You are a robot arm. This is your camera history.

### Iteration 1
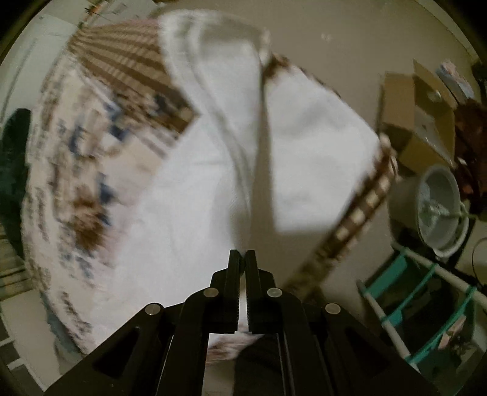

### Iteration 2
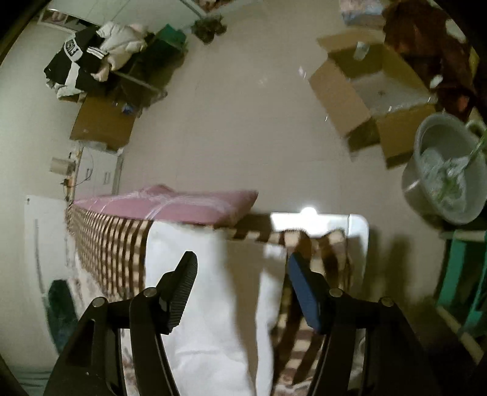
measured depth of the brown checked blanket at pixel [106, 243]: 16.5 in.
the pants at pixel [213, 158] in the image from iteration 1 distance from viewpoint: 9.8 in.
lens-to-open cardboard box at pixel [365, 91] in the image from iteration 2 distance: 25.5 in.
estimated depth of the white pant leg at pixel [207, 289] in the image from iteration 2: 10.4 in.
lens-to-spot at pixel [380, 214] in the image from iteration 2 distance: 24.6 in.
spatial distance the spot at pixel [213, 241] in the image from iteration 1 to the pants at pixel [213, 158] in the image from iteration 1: 4.7 in.
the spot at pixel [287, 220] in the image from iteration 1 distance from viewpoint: 10.2 in.
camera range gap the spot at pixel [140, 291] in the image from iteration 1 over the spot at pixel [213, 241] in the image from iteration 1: 1.9 in.
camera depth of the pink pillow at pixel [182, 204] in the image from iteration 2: 15.6 in.
